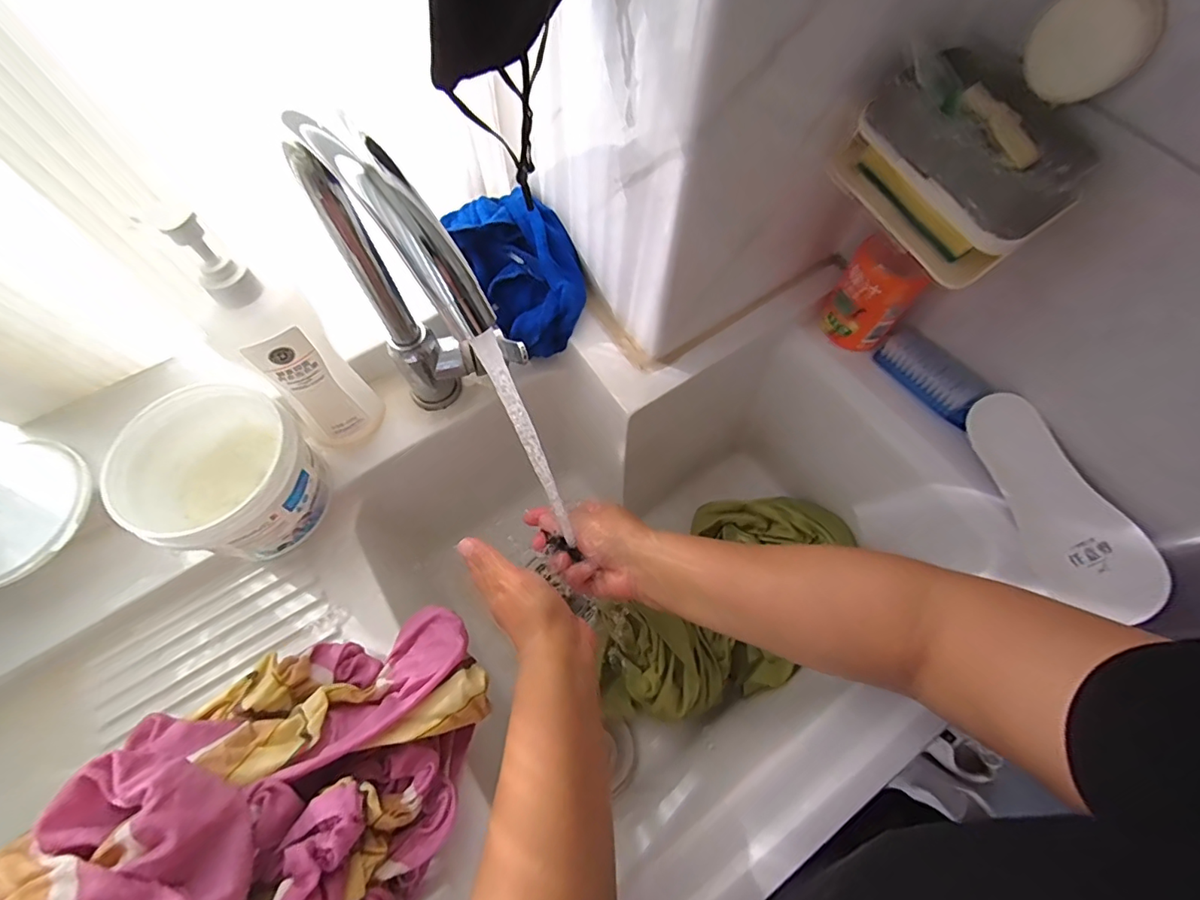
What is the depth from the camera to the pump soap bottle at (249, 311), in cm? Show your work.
Edge pixels: (145, 217), (377, 427)
Physical size across the view ≈ 23.3 cm
Size in pixels = √((377 − 145)² + (427 − 217)²) = 313 px
Focal length ≈ 530 px
Distance from the camera = focal length × physical size / size in pixels = 530 × 23.3 / 313 = 39.5 cm
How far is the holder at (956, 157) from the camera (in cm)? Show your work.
Edge pixels: (901, 60), (1055, 219)
Physical size across the view ≈ 14.5 cm
Size in pixels = √((1055 − 901)² + (219 − 60)²) = 221 px
Distance from the camera = focal length × physical size / size in pixels = 530 × 14.5 / 221 = 34.8 cm
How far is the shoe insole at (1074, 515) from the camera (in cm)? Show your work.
Edge pixels: (969, 410), (1152, 619)
Physical size across the view ≈ 22.5 cm
Size in pixels = √((1152 − 969)² + (619 − 410)²) = 278 px
Distance from the camera = focal length × physical size / size in pixels = 530 × 22.5 / 278 = 42.9 cm
